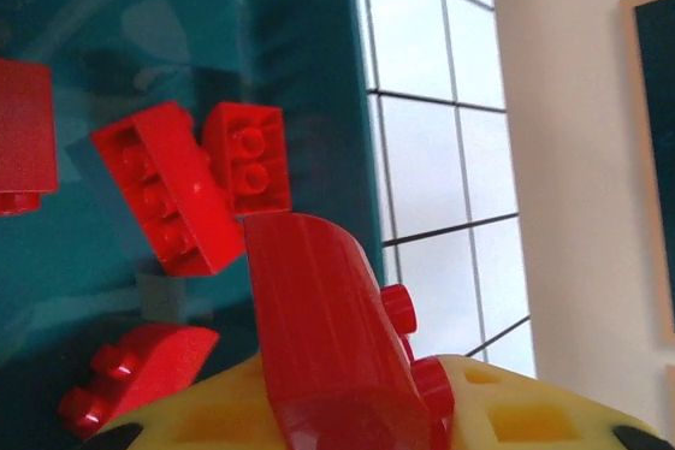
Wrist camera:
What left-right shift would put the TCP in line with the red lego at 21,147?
Approximately 4.0in left.
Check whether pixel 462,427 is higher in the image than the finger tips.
No.
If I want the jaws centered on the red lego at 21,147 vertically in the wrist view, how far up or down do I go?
The red lego at 21,147 is 1.0in up.
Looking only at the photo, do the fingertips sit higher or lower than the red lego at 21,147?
In the photo, the fingertips appear lower than the red lego at 21,147.
